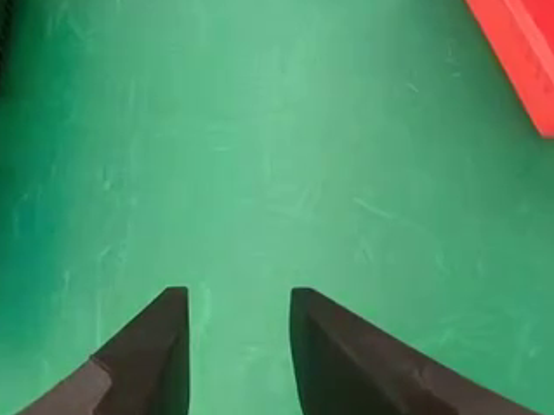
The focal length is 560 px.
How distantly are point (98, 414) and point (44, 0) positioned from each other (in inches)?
12.34

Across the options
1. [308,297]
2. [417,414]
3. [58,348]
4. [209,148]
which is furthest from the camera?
[209,148]

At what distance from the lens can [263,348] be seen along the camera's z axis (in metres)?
0.23

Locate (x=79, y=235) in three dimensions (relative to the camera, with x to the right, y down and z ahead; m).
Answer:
(-0.096, 0.013, 0.261)

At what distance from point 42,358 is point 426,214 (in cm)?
18.0

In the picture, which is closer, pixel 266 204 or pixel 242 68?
pixel 266 204

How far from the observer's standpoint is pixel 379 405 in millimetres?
68

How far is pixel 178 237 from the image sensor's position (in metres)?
0.26

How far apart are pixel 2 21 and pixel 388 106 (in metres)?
0.21

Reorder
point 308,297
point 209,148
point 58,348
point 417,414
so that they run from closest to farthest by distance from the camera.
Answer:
point 417,414 < point 308,297 < point 58,348 < point 209,148

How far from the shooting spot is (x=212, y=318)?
0.24 meters

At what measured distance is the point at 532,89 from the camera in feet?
0.77

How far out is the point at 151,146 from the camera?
0.27 m

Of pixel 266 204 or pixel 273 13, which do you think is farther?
pixel 273 13

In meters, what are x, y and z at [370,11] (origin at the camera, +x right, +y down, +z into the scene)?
(0.043, -0.094, 0.282)

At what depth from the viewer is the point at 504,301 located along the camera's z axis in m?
0.23

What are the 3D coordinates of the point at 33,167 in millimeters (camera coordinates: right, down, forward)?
(-126, -21, 276)

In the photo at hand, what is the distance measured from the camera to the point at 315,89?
0.27m

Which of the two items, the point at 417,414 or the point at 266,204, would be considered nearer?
the point at 417,414

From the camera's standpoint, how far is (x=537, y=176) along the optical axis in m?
0.25

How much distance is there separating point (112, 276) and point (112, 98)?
0.312 ft

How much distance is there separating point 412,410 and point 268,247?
18.6 cm

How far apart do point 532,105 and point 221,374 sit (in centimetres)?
16.5
